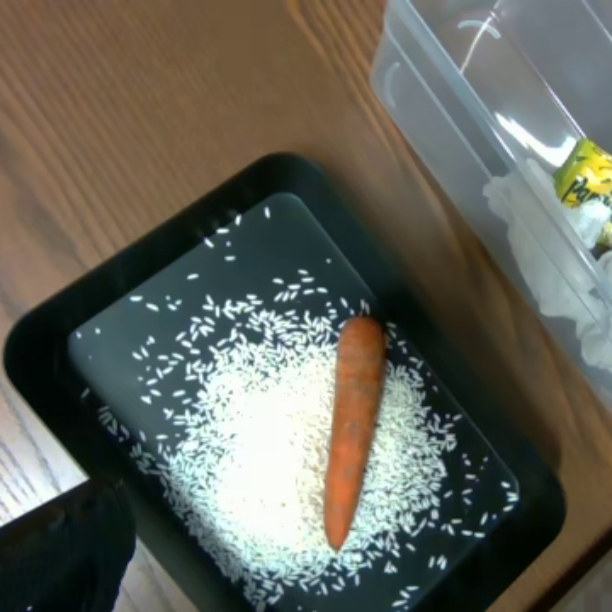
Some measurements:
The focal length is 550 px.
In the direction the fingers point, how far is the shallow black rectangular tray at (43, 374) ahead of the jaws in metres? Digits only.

0.17

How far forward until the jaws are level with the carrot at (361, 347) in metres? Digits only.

0.20

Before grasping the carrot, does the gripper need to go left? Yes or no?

Yes.

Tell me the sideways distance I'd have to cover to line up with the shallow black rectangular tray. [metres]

left: 0.18

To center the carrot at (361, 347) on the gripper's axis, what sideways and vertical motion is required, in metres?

left: 0.02 / down: 0.08

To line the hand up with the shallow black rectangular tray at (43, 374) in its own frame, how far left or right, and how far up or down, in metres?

left: 0.18 / down: 0.09

